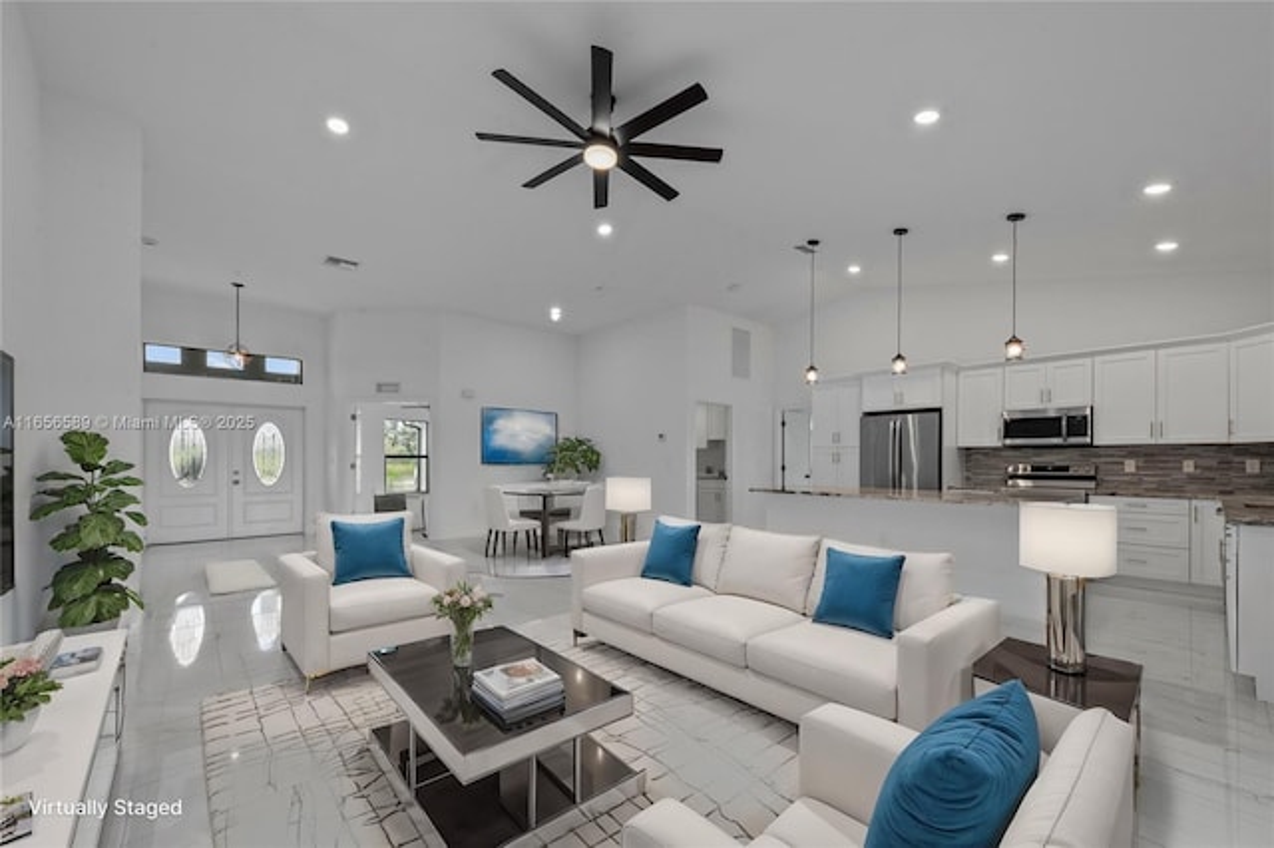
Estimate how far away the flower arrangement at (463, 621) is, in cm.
239.3
